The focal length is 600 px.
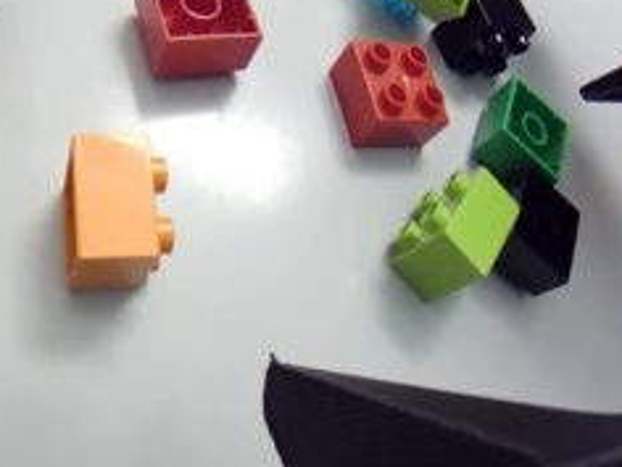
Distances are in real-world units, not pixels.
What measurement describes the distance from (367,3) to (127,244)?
158mm

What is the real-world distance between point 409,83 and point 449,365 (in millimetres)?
94

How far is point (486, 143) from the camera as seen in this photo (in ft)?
0.72

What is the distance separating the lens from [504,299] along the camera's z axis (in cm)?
21.5

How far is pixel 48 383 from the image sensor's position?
0.14 m

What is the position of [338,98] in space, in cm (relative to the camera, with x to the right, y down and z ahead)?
(1.1, -4.7, 21.0)

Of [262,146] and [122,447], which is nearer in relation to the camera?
[122,447]

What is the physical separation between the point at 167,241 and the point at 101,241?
0.02m

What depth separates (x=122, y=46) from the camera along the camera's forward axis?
0.593 feet

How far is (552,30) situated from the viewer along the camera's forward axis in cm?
29.4

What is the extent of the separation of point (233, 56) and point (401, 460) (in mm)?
140

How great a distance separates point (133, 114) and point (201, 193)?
3.2 cm

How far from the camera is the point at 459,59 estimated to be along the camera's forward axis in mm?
233

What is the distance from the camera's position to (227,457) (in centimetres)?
15.4

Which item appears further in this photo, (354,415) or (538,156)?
(538,156)

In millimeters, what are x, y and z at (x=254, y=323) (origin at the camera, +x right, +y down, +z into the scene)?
(-16, 25, 170)

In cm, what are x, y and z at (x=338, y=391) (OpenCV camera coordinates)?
(0.5, 2.3, 8.8)

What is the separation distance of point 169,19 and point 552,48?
20.8cm

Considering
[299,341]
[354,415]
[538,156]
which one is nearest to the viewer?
[354,415]

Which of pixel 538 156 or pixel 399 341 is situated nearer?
pixel 399 341

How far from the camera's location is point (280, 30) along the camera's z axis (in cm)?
21.0

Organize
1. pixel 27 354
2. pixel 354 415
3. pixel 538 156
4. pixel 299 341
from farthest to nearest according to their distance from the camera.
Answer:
pixel 538 156 → pixel 299 341 → pixel 27 354 → pixel 354 415

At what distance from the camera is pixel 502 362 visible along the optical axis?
206mm
